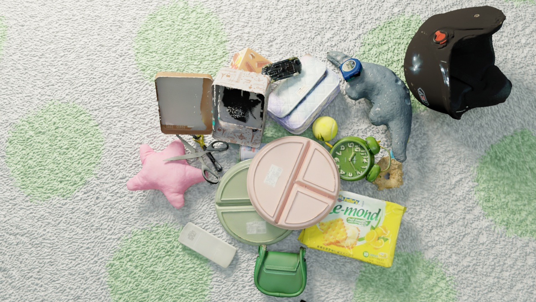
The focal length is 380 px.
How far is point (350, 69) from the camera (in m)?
0.953
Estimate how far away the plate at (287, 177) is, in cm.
93.1
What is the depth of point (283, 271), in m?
0.917
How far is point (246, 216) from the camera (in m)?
0.958
